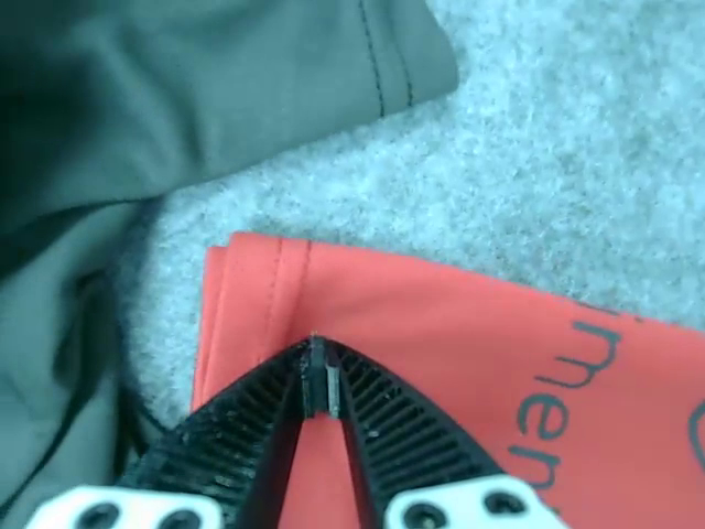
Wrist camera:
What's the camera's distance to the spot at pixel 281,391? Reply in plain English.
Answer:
The scene depth at the spot at pixel 281,391 is 106 mm.
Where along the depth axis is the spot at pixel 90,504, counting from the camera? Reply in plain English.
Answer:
The distance from the camera to the spot at pixel 90,504 is 73 mm.
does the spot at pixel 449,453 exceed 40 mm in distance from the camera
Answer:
Yes.
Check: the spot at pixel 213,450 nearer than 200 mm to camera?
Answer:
Yes.
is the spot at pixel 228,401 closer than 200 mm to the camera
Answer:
Yes.
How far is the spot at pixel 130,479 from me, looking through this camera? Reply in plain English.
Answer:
The camera's distance to the spot at pixel 130,479 comes out to 82 mm.
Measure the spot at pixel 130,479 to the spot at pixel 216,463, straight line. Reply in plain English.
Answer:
From the spot at pixel 130,479 to the spot at pixel 216,463 it is 14 mm.
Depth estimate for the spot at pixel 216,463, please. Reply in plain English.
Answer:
The range from the camera to the spot at pixel 216,463 is 86 mm.
